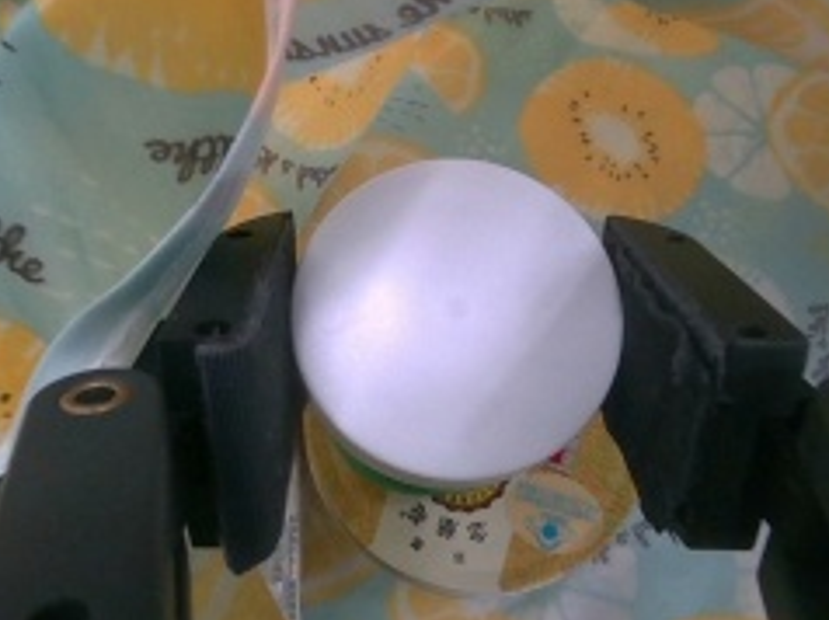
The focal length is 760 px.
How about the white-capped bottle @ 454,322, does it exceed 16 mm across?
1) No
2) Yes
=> 2) Yes
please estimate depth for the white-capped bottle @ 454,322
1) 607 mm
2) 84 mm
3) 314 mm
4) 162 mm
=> 2) 84 mm
